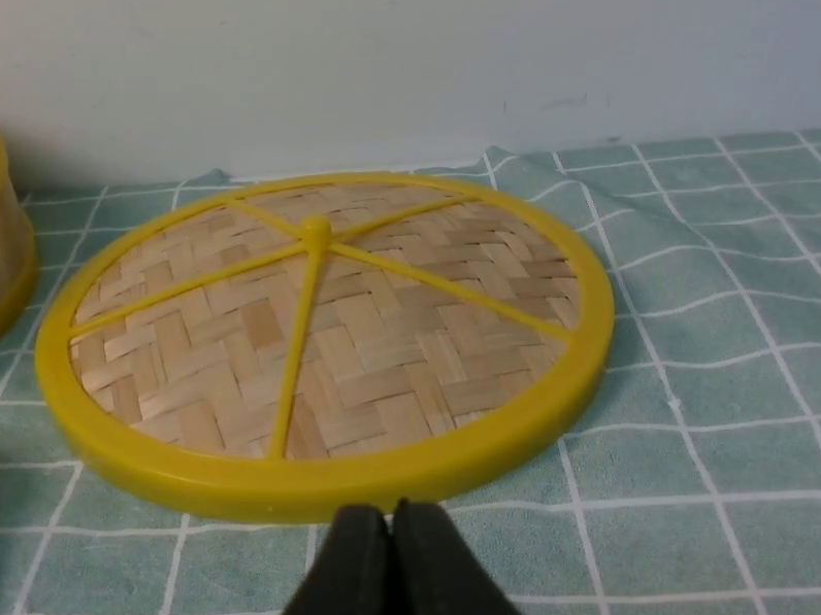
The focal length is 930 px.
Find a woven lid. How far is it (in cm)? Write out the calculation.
Pixel: (318, 335)
Edges: (49, 399), (610, 292)
Size in pixels = √((610 − 49)² + (399 − 292)²) = 571 px
Actual size ≈ 23.9 cm
Distance = focal length × actual size / size in pixels = 930 × 23.9 / 571 = 38.9 cm
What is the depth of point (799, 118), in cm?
54.7
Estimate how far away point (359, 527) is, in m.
0.105
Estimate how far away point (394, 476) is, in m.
0.321
